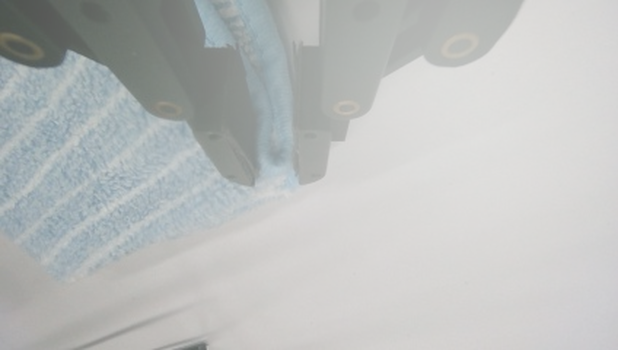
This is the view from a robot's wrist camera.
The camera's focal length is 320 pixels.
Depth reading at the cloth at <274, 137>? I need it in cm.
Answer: About 9.3 centimetres.
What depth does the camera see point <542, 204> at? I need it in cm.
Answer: That's 10.4 centimetres.
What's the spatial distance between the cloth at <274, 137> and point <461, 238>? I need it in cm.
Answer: Just about 7.8 centimetres.
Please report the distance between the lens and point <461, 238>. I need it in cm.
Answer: I'd estimate 11.6 centimetres.
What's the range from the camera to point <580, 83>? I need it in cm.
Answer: Estimated at 8.8 centimetres.
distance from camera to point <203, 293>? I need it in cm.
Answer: Approximately 16.0 centimetres.
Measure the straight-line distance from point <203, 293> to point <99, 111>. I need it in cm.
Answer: Straight line: 10.0 centimetres.
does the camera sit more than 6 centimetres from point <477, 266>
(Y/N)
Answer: Y
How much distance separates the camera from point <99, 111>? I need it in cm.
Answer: Point <99, 111> sits about 10.3 centimetres away.
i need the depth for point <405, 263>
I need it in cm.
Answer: It's about 12.5 centimetres away.
